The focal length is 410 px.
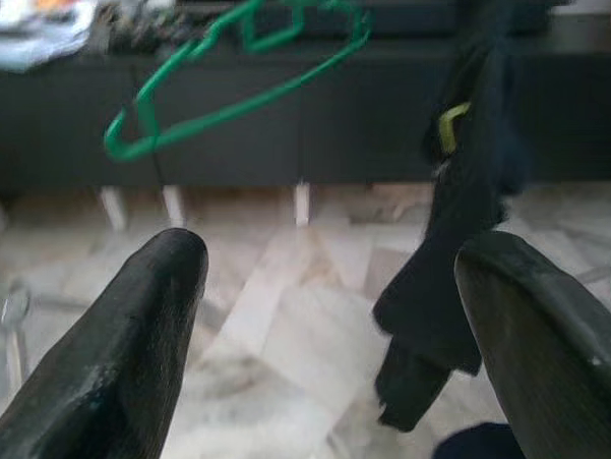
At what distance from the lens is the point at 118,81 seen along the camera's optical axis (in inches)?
35.69

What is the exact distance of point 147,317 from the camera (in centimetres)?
6.6

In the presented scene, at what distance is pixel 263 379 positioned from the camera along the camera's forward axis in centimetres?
88.7

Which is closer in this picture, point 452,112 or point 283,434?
point 452,112

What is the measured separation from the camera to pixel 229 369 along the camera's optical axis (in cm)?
90.7

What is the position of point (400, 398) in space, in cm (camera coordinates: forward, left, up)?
(53.4, -12.5, -22.2)

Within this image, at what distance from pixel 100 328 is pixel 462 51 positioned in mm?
401

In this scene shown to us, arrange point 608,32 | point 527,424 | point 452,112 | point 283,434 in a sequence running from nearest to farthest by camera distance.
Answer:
1. point 527,424
2. point 452,112
3. point 283,434
4. point 608,32

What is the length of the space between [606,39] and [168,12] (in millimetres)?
1080

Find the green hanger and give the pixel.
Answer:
(241,87)

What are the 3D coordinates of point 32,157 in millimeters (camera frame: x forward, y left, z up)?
(1025, 690, 183)

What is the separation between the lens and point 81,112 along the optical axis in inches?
37.42

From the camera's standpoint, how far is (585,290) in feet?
0.23

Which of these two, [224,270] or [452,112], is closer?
[452,112]

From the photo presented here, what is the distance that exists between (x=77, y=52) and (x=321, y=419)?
38.13 inches

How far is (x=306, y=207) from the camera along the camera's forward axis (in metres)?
1.25

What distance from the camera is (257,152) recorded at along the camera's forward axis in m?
1.02
